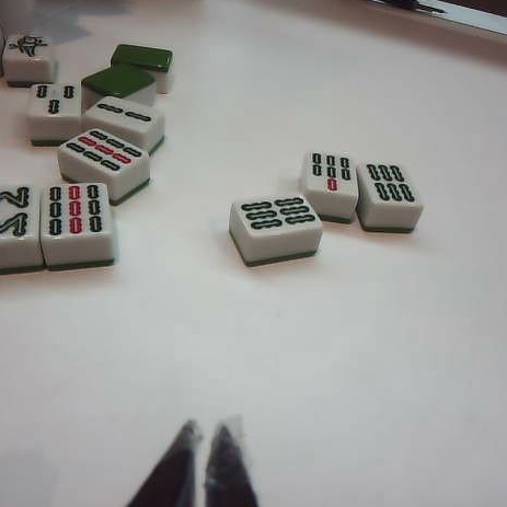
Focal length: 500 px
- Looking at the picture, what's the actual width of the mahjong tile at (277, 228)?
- 50 mm
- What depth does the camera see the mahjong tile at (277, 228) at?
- 271 mm
